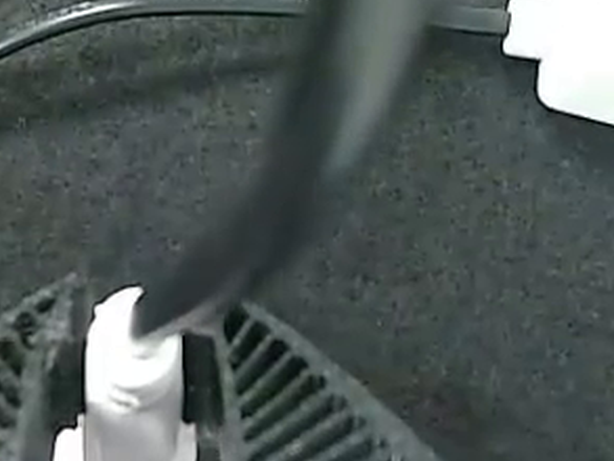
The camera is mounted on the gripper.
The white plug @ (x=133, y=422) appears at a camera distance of 12 cm.
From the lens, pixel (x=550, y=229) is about 17 cm away.
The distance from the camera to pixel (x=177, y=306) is 10 cm.
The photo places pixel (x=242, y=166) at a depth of 17 cm.
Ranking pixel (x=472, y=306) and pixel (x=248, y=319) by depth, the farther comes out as pixel (x=472, y=306).
